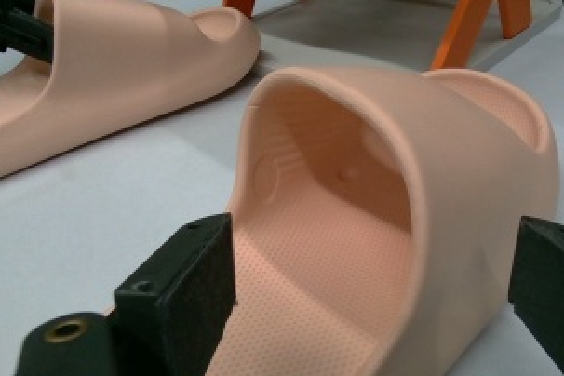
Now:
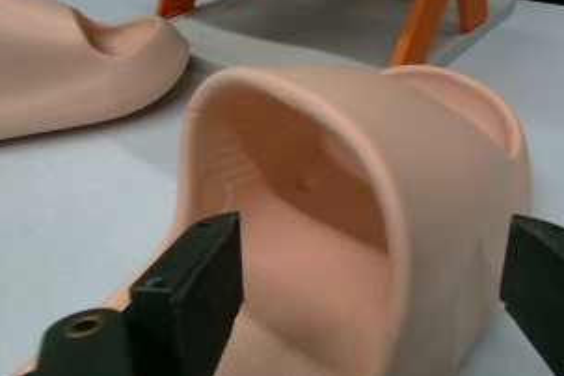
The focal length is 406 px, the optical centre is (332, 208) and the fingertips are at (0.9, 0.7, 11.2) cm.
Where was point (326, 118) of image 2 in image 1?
[368, 114]
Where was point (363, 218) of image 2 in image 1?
[395, 209]
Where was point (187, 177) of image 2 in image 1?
[243, 163]
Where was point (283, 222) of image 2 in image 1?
[322, 209]
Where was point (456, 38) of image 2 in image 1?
[498, 43]
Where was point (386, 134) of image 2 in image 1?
[419, 132]
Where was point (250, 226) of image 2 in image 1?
[293, 211]
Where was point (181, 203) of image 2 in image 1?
[238, 184]
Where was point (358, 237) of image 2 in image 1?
[390, 225]
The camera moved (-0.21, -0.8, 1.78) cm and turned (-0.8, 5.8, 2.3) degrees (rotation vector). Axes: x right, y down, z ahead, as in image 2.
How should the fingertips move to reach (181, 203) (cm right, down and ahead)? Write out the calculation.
Same point in image 1: (238, 184)
Lens distortion: small
Without the rotation = (238, 184) rotated by (0.8, -5.8, -2.3) degrees = (192, 182)
Disparity in y = 182 − 203 = -21 px
Pixels from centre = 182 − 208 = -26 px
Depth = (focal length × move down − pixels from centre × move ahead) ÷ disparity = (406 × (-0.8) − (-26) × 1.78) ÷ (-21) = (-324.8 − (-46.28)) ÷ (-21) = -278.52 ÷ (-21) = 13.3 cm
Right of the camera = (x − centre x) × depth ÷ focal length = (181 − 332) × 13.3 ÷ 406 = -4.9 cm
Down from the camera = (y − centre y) × depth ÷ focal length = (203 − 208) × 13.3 ÷ 406 = -0.2 cm
From the fingertips = (right, down, depth) − fingertips = (-4.9, -0.2, 13.3) − (0.9, 0.7, 11.2) = (-5.8, -0.9, 2.1) cm
Would closing now pinch that exact spot? no
